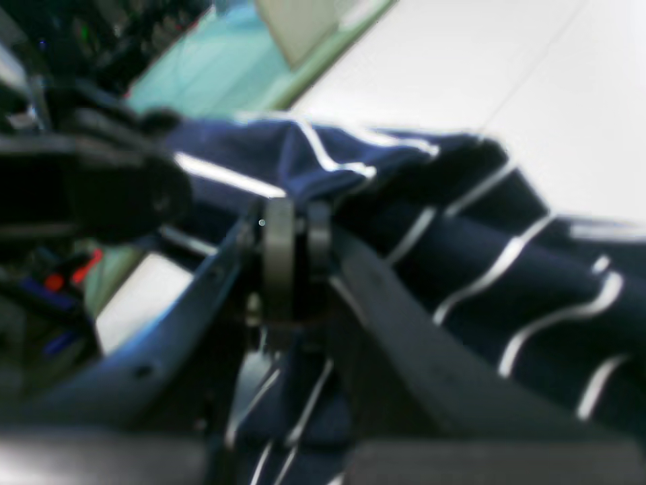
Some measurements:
Please tell me the depth of the surface at (174,277) as seen from the camera. Report lengths in mm.
436
From the camera's point of view, which is nearer: the surface at (350,115) or the surface at (461,377)?
surface at (461,377)
what depth is the surface at (604,395) at
Report lengths in mm.
147
Would you say the surface at (115,374) is behind the surface at (343,114), depth-wise, from the camera's view? Answer yes or no.
no
